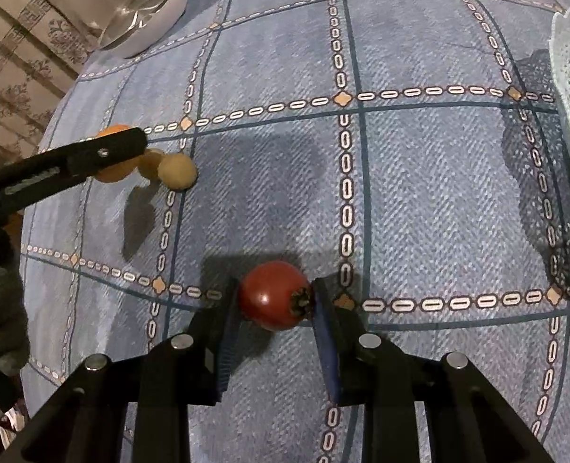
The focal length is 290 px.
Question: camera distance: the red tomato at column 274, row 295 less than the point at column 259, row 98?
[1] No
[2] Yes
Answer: [2]

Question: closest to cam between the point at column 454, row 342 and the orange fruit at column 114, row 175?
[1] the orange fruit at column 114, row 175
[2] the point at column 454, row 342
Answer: [2]

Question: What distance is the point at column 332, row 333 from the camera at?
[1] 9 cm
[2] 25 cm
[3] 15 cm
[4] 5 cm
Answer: [1]

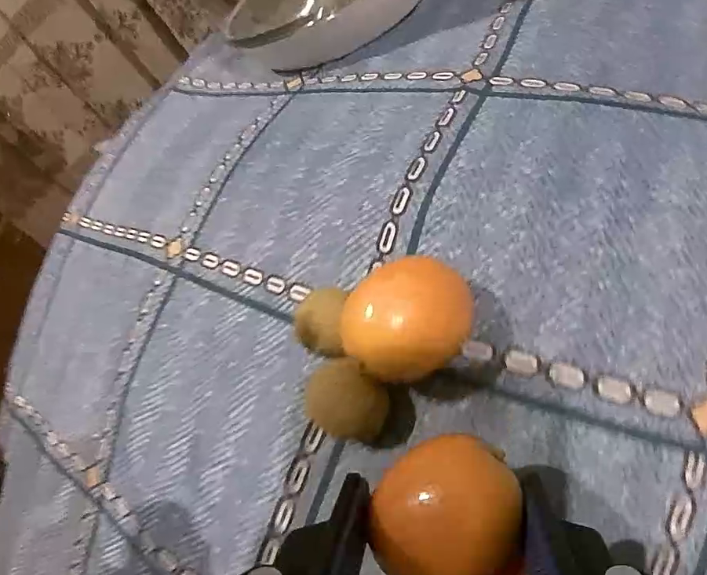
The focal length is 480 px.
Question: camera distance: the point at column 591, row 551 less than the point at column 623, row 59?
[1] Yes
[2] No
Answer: [1]

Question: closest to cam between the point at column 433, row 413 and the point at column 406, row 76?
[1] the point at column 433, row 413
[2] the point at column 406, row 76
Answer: [1]

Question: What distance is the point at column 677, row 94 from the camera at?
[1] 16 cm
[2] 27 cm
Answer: [1]

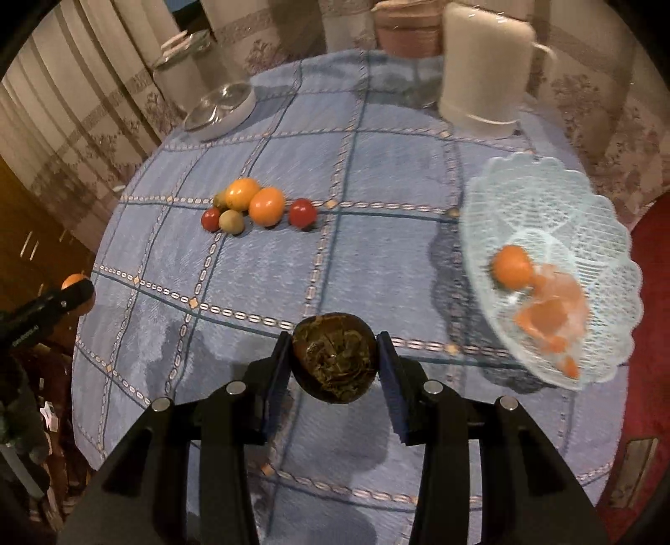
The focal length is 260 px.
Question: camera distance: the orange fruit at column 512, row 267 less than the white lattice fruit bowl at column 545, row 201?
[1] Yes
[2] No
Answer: [1]

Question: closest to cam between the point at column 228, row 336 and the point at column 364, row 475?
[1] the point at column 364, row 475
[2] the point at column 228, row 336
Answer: [1]

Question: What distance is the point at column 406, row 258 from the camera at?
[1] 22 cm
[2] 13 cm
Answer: [1]

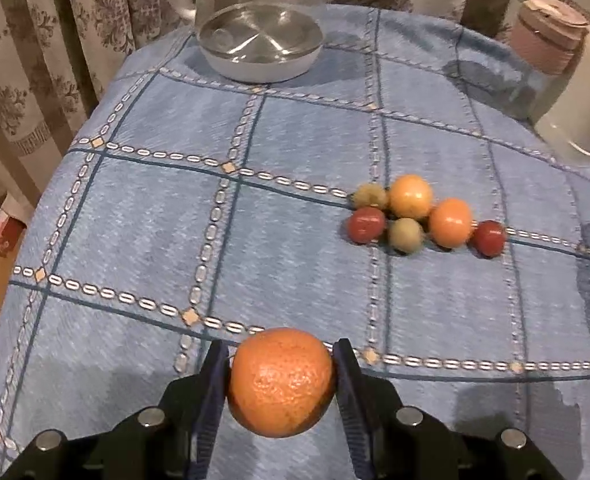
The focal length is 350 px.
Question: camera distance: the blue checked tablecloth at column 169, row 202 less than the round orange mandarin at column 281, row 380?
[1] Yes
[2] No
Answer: [2]

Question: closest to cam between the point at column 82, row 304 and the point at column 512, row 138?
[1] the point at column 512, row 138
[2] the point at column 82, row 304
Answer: [2]

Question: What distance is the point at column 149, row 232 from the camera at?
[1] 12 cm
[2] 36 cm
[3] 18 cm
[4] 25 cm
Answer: [4]

